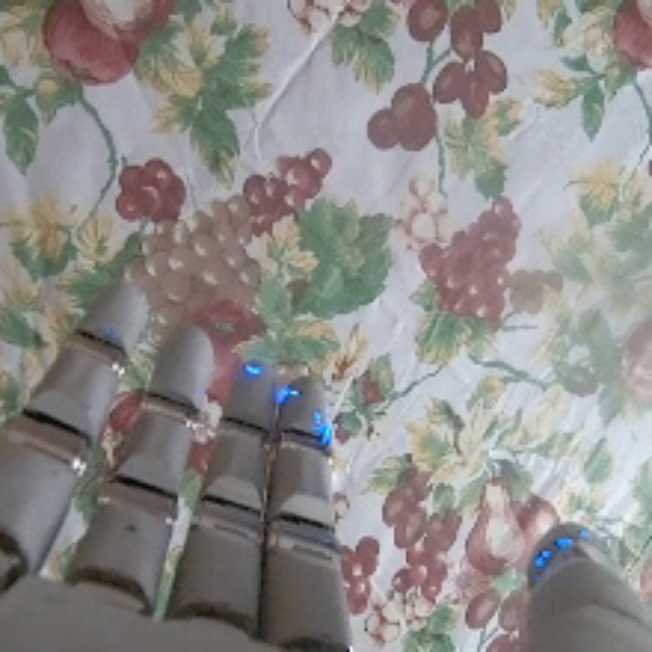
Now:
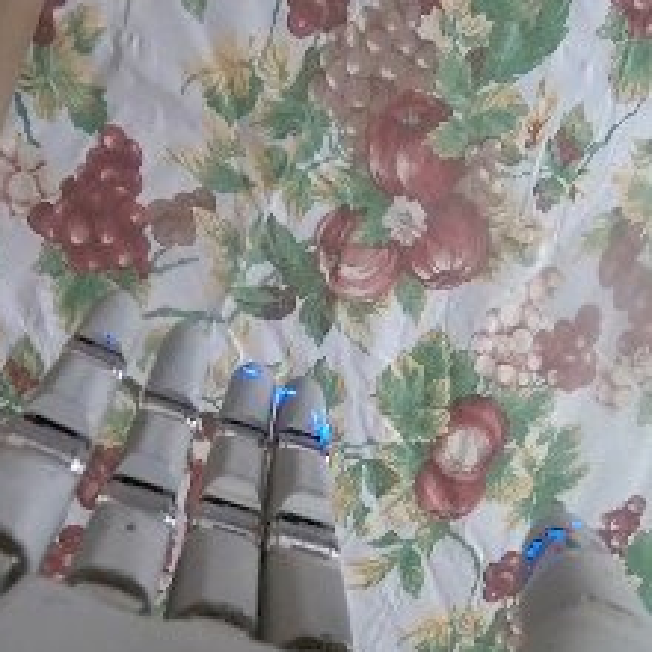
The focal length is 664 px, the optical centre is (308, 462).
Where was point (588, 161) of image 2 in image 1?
[387, 406]
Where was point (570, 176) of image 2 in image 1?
[369, 415]
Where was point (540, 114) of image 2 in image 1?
[350, 353]
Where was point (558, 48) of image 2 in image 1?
[374, 301]
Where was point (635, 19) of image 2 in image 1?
[445, 295]
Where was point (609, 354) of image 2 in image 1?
[382, 588]
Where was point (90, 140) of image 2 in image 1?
out of view
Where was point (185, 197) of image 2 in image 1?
out of view
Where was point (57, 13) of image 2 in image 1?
out of view
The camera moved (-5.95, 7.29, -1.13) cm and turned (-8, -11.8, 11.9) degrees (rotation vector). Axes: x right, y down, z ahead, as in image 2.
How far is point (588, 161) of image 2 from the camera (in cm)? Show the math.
In image 1: (387, 406)
Lens distortion: small, but non-square pixels can throw off triangulation
Depth by eye ≈ 48.2 cm
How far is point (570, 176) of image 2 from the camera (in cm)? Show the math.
In image 1: (369, 415)
Lens distortion: small, but non-square pixels can throw off triangulation
Depth by eye ≈ 48.3 cm
